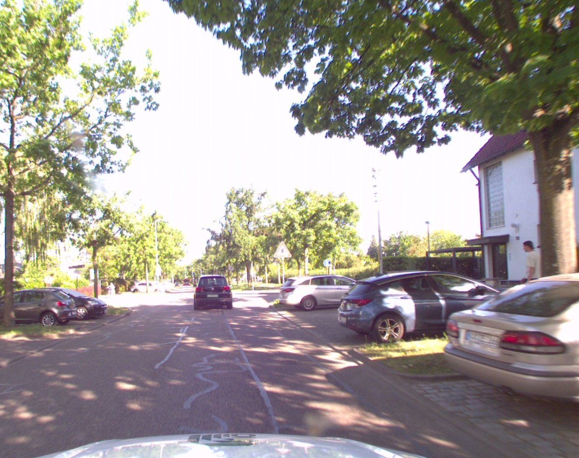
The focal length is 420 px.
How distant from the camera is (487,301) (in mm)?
5601

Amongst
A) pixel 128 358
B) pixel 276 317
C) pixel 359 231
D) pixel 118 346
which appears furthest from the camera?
pixel 359 231

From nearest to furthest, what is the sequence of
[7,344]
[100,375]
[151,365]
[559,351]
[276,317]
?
[559,351], [100,375], [151,365], [7,344], [276,317]

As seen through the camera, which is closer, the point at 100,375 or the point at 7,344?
the point at 100,375

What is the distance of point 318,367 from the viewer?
6996 millimetres

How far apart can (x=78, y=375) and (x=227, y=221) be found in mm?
40458

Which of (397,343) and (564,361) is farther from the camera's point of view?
(397,343)

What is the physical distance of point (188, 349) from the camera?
27.9 feet

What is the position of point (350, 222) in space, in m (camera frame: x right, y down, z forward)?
(5.64, -0.51, 44.00)

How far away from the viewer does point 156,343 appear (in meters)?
9.39

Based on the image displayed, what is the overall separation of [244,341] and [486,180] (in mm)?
18671

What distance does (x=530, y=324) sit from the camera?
4.46 metres

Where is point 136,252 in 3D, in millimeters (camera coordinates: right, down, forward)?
(-17216, 2523, 44262)

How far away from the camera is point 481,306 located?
17.7 feet

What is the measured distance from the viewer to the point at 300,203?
2319cm

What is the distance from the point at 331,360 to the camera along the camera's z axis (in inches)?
295

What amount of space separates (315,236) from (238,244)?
26090 millimetres

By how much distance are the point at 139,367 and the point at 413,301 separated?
580 cm

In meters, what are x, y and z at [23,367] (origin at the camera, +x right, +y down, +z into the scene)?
(-5.26, 2.66, 7.24)

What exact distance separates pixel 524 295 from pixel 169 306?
782 inches

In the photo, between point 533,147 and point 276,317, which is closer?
point 533,147

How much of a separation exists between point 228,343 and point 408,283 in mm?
4140

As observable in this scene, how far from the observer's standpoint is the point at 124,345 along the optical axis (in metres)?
9.36
